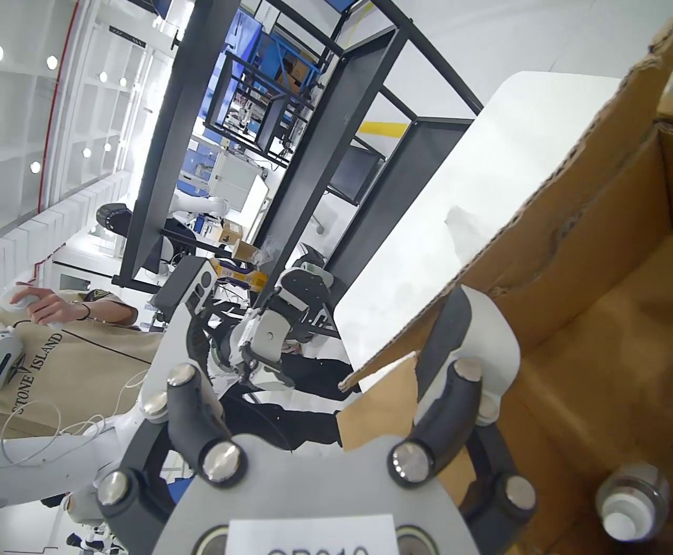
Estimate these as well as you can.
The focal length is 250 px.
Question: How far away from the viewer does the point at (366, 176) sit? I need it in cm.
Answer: 166.2

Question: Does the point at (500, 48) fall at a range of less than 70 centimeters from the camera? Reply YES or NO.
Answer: NO

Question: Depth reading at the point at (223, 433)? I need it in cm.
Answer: 6.6

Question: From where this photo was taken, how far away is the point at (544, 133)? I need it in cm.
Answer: 34.7

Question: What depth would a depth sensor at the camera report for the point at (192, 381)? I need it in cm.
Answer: 7.5

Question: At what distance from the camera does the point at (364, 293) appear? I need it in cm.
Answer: 58.1

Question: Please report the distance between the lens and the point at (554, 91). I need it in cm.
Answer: 34.6

